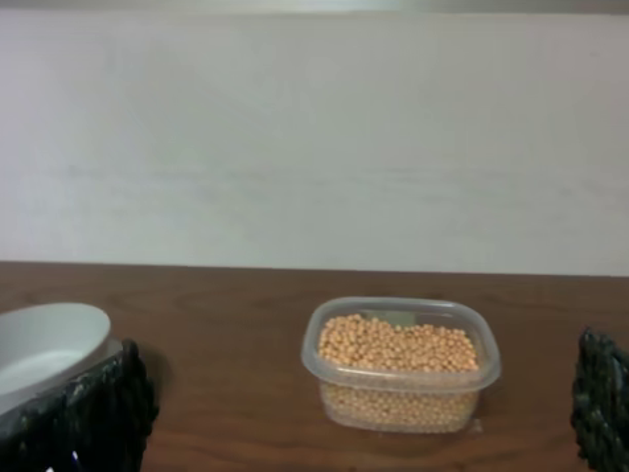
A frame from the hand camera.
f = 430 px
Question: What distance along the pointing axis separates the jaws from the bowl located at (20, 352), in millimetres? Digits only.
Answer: 213

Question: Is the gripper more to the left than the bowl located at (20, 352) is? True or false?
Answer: False.

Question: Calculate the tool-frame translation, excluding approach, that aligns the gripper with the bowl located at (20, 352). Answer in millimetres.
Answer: left: 285, down: 173

